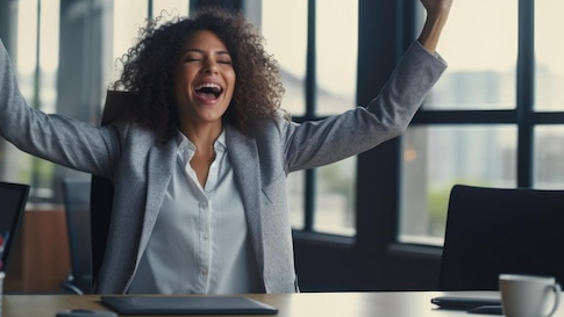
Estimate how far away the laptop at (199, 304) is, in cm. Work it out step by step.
Opposite edges: (103, 305), (271, 306)
Physical span ≈ 32.9 cm
Span in pixels = √((271 - 103)² + (306 - 305)²) = 168 px
Focal length ≈ 1620 px
Distance = focal length × physical span / span in pixels = 1620 × 32.9 / 168 = 317.2 cm
